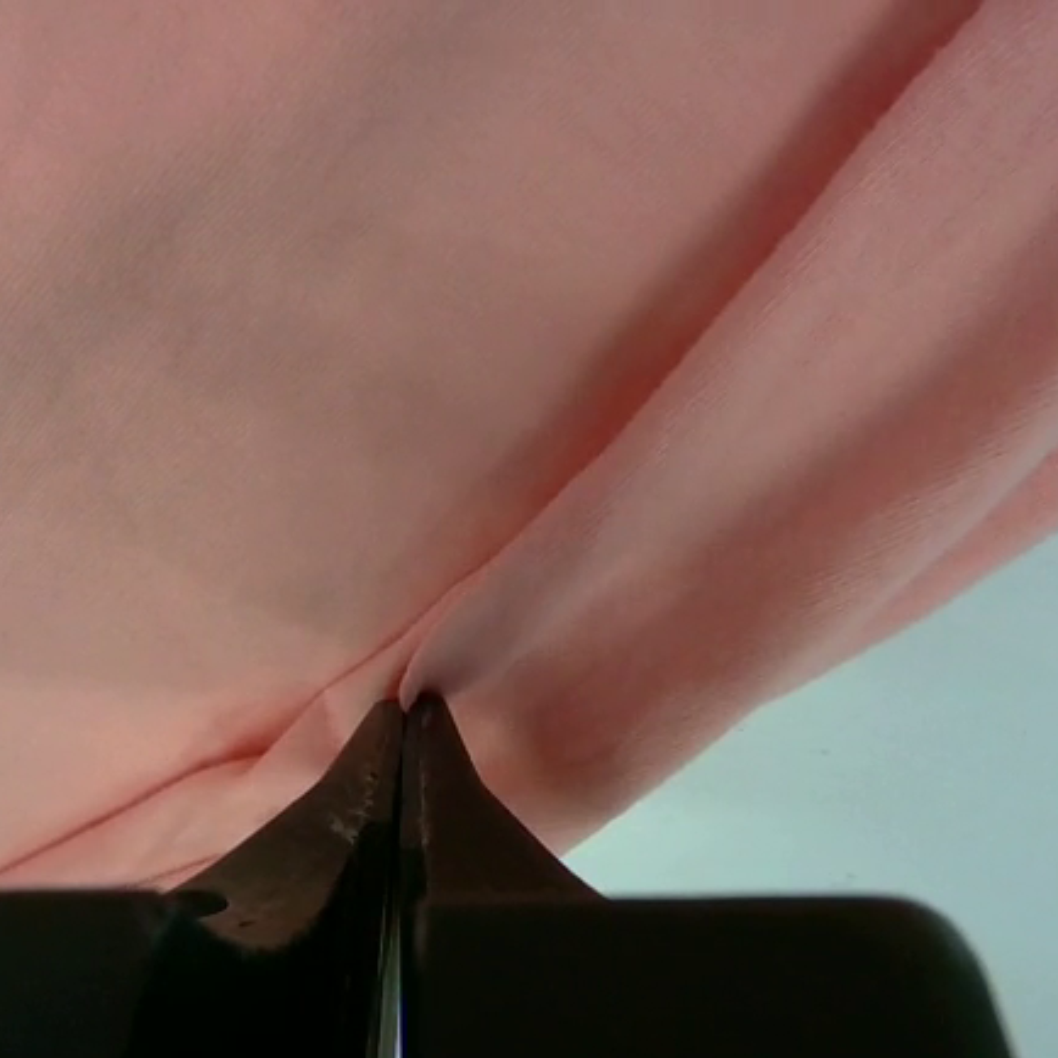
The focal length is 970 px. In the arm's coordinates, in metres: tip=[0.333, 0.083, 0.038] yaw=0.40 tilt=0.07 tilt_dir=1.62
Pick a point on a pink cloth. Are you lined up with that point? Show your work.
Pink cloth: pixel (166, 379)
Spot straight below the gripper: (412, 686)
Gap right in the picture ~ -0.026 m
Gap up in the picture ~ 0.059 m
Picture right, in the arm's axes = (cos(yaw), sin(yaw)) = (cos(0.40), sin(0.40)) = (0.921, 0.389)
Picture up, in the arm's axes = (-sin(yaw), cos(yaw)) = (-0.389, 0.921)
Move = gap right * picture right + gap up * picture up = -0.026 * (0.921, 0.389) + 0.059 * (-0.389, 0.921) = (-0.047, 0.044) m
Goal = tip + move = (0.333, 0.083) + (-0.047, 0.044) = (0.286, 0.127) m
Distance to move = sqrt((-0.047)**2 + 0.044**2) = 0.064 m
Lined up (within 0.02 m)? 0.064 >= 0.02, so no
